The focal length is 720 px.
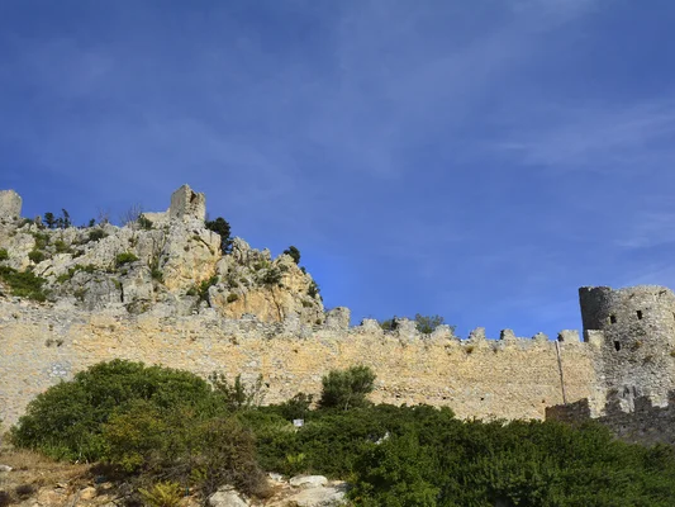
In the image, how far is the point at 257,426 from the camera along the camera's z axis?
57.1 feet

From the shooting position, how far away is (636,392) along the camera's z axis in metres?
26.2

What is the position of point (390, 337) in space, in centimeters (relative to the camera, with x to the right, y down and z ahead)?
(188, 298, 2555)

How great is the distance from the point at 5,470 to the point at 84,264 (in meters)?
23.8

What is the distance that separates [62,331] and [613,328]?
65.2ft

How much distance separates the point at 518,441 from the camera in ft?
45.6

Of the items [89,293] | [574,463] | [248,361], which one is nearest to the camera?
[574,463]

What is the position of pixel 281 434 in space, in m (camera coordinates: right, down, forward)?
(-1.22, 3.94, 15.79)

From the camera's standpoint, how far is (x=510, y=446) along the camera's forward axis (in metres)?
13.9

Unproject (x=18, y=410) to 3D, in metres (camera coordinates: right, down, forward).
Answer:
(-8.53, 4.18, 19.46)

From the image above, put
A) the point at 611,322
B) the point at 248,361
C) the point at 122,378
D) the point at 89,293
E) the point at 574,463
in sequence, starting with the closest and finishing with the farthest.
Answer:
the point at 574,463 → the point at 122,378 → the point at 248,361 → the point at 611,322 → the point at 89,293

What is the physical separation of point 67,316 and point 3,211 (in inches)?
1376

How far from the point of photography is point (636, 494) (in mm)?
12649

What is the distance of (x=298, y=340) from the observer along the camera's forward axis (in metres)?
24.1

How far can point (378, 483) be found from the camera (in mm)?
12639

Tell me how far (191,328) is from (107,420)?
625cm

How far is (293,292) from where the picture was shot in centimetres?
3729

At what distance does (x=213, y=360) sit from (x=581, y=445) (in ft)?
40.3

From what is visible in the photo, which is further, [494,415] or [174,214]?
[174,214]

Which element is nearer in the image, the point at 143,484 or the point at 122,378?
the point at 143,484

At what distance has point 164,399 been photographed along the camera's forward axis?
687 inches

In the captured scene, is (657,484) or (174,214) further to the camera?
(174,214)

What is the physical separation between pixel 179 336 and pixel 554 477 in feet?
44.1
